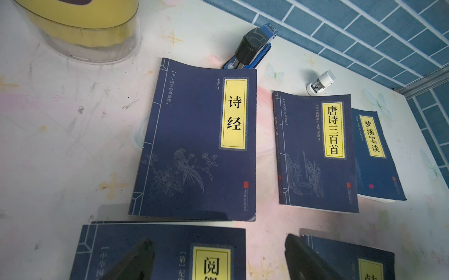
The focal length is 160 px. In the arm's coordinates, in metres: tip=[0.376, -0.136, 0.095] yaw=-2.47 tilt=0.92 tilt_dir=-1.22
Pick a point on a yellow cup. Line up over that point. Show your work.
Yellow cup: pixel (80, 29)
Spot straight below the gripper: (202, 233)
Gap right in the image ≈ -0.121 m
Gap up in the image ≈ 0.160 m
Image right, in the arm's axes = (cos(yaw), sin(yaw)) = (cos(-2.47), sin(-2.47)) = (-0.783, -0.622)
Image up, in the arm's axes = (-sin(yaw), cos(yaw)) = (0.622, -0.783)
Move = gap right · image right + gap up · image up = -0.121 · (-0.783, -0.622) + 0.160 · (0.622, -0.783) = (0.194, -0.050) m
Target = tip + move = (0.376, -0.136) + (0.194, -0.050) = (0.570, -0.186) m
Length of the move = √(0.194² + (-0.050)²) = 0.200 m
Lined up already (within 0.02 m)? 0.200 ≥ 0.02, so no
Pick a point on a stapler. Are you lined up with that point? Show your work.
Stapler: pixel (253, 46)
Spot straight below the gripper: (202, 233)
Gap right in the image ≈ 0.054 m
Gap up in the image ≈ 0.203 m
Image right, in the arm's axes = (cos(yaw), sin(yaw)) = (cos(-2.47), sin(-2.47)) = (-0.783, -0.622)
Image up, in the arm's axes = (-sin(yaw), cos(yaw)) = (0.622, -0.783)
Move = gap right · image right + gap up · image up = 0.054 · (-0.783, -0.622) + 0.203 · (0.622, -0.783) = (0.084, -0.193) m
Target = tip + move = (0.376, -0.136) + (0.084, -0.193) = (0.460, -0.329) m
Length of the move = √(0.084² + (-0.193)²) = 0.210 m
Lined up (within 0.02 m)? 0.210 ≥ 0.02, so no
